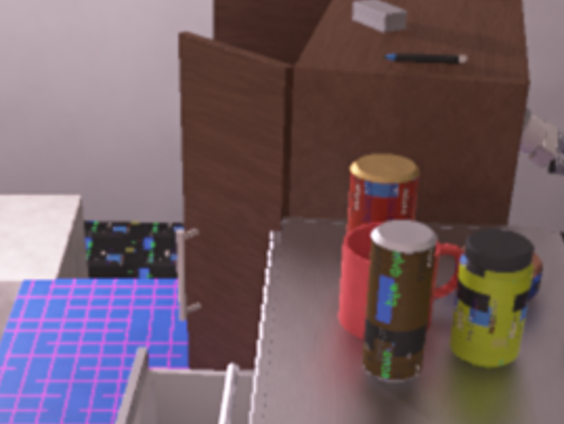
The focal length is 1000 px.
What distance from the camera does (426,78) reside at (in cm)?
114.7

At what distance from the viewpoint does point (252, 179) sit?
1.267m

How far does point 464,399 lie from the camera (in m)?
0.839

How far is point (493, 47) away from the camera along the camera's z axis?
1259 millimetres

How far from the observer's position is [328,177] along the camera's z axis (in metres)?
1.218

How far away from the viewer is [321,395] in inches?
33.06

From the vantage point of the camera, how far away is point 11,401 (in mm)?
1656

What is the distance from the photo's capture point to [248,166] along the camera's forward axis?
1266 millimetres
